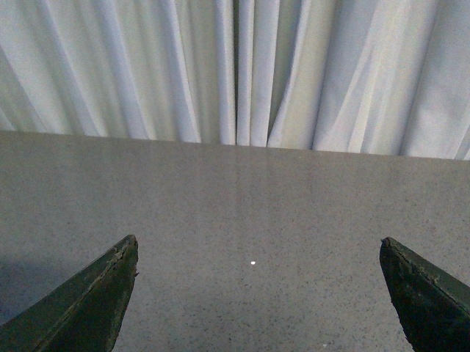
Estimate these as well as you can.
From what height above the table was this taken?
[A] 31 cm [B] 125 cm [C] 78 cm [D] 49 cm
A
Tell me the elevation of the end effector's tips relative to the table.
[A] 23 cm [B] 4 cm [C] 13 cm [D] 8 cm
A
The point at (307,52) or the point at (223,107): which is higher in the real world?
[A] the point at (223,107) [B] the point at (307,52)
B
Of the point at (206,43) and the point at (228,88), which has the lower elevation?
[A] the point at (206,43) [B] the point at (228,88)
B
